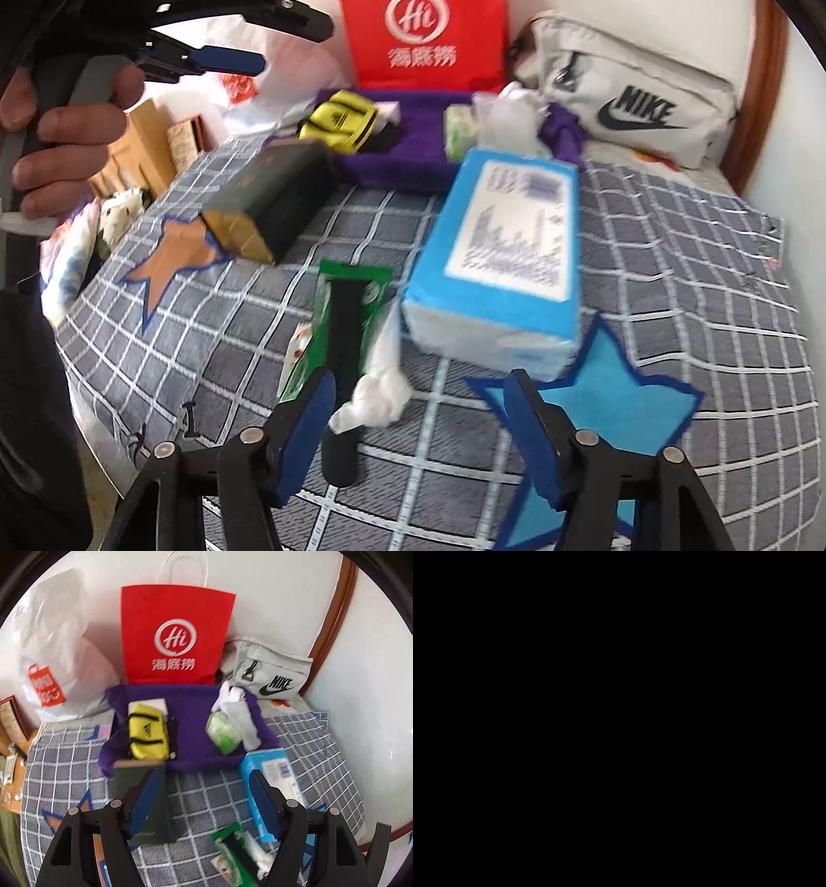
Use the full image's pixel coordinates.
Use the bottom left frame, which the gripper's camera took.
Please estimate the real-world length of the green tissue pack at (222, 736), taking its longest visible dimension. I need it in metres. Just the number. 0.083
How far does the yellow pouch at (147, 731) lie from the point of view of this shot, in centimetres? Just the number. 25.8
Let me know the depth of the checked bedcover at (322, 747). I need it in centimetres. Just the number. 40.0
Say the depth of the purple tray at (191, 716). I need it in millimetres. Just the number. 360
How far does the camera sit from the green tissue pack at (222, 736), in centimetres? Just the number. 29.9
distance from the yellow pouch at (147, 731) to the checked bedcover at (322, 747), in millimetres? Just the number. 497
